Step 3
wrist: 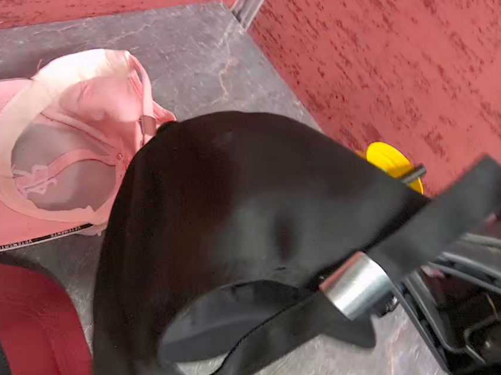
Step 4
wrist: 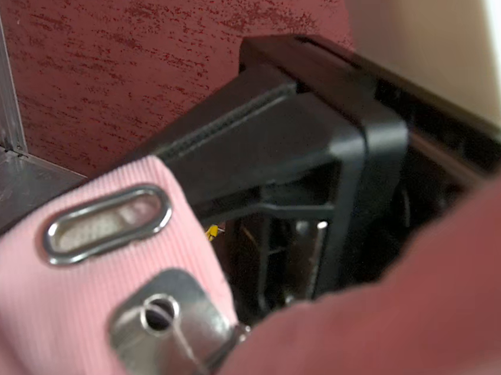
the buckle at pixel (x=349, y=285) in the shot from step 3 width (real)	2.1 centimetres
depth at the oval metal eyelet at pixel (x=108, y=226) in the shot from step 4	8.5 centimetres
